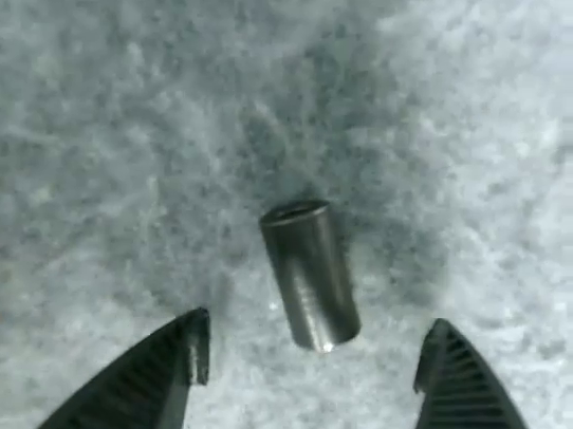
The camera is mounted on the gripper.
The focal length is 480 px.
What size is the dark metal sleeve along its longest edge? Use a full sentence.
End to end, the dark metal sleeve spans about 0.037 metres.
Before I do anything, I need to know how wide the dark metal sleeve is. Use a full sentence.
For the dark metal sleeve, the width is 0.018 metres.
